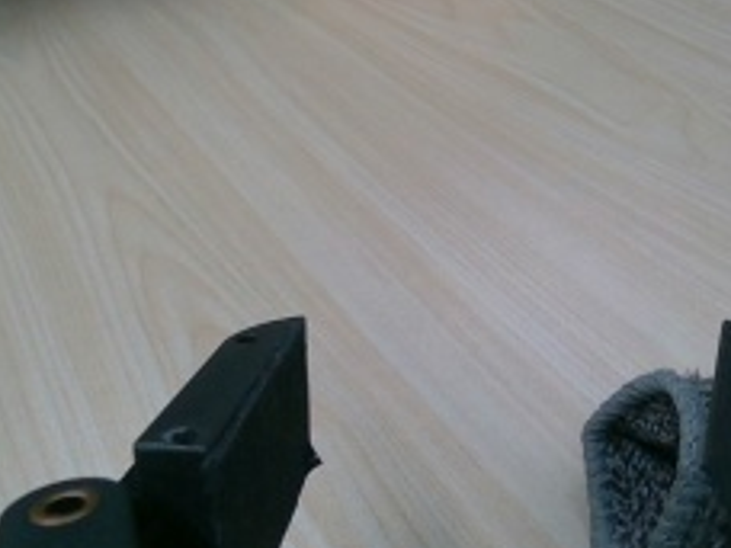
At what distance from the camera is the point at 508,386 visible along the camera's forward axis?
178 millimetres

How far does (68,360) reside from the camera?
0.213 meters

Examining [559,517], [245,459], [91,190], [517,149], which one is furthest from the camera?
[91,190]

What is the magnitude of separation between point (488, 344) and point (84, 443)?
111 mm

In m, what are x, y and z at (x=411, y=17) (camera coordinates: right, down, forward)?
(0.022, -0.117, 0.325)

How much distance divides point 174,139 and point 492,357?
0.166 metres

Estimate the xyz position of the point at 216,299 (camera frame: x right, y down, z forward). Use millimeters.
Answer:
(-45, 8, 220)

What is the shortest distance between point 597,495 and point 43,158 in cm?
24.8

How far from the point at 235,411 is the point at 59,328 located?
16.7 cm

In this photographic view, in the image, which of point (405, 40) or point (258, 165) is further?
point (405, 40)

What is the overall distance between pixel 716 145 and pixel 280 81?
0.176 meters

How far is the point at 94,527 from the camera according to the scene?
2.52 inches

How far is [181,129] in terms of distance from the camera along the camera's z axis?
29.1 centimetres

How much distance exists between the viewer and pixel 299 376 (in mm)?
97

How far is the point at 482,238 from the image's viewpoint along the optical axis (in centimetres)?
21.8

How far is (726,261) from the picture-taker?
193 millimetres

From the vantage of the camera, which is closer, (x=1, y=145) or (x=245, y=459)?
(x=245, y=459)

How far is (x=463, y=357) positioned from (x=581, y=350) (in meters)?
0.032

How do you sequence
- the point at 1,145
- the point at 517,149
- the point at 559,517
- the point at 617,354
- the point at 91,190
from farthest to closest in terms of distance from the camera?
1. the point at 1,145
2. the point at 91,190
3. the point at 517,149
4. the point at 617,354
5. the point at 559,517

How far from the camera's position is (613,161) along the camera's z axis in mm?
232

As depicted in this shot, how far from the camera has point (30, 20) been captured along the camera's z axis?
39.1cm

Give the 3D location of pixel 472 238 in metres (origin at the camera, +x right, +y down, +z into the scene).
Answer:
(0.034, -0.011, 0.219)
